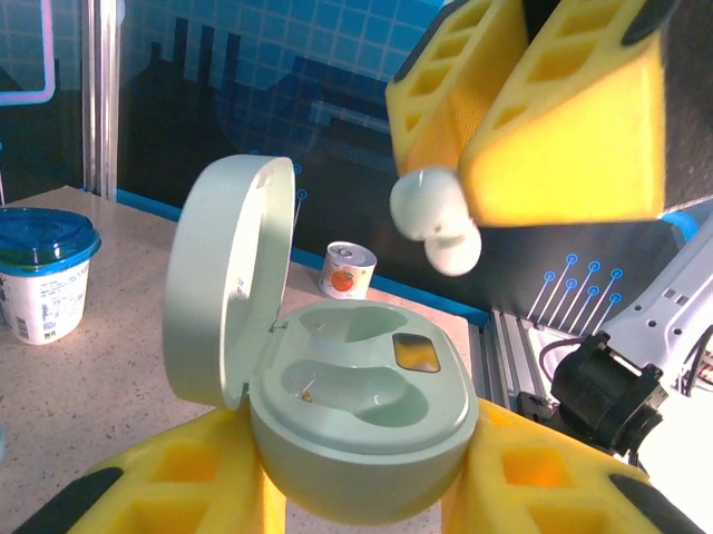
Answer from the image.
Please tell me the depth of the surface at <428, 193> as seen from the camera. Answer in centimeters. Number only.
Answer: 8.1
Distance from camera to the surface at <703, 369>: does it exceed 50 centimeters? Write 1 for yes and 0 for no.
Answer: 1
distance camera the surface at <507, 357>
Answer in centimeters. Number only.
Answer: 61.3
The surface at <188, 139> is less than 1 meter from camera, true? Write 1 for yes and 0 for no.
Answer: 1
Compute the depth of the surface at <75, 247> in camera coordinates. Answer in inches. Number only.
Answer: 15.7
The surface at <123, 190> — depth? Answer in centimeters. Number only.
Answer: 79.1
